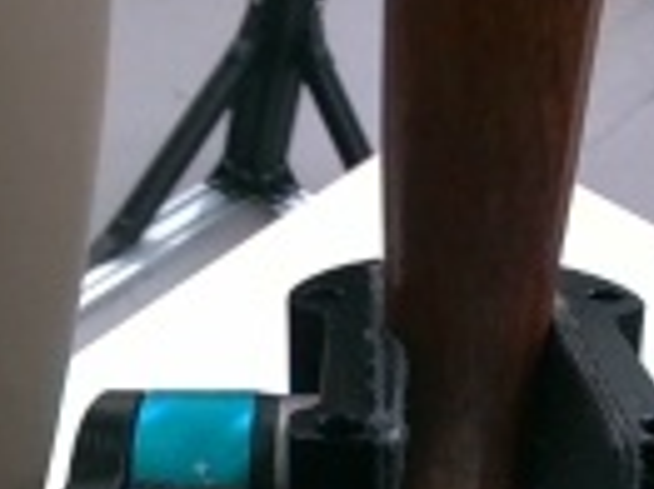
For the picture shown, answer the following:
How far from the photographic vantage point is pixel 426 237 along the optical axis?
83mm

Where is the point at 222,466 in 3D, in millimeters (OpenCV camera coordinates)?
(-8, 17, 80)

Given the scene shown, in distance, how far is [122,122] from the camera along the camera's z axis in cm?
190.4

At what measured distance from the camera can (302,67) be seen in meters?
1.645

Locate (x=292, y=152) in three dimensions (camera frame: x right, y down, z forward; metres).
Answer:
(-0.059, -0.157, 1.889)

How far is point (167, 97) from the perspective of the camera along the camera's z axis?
2.001 metres

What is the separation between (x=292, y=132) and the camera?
174.9 cm

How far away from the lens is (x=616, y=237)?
78.6 centimetres

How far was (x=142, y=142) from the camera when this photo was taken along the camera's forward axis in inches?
73.77

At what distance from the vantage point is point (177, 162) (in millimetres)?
1620
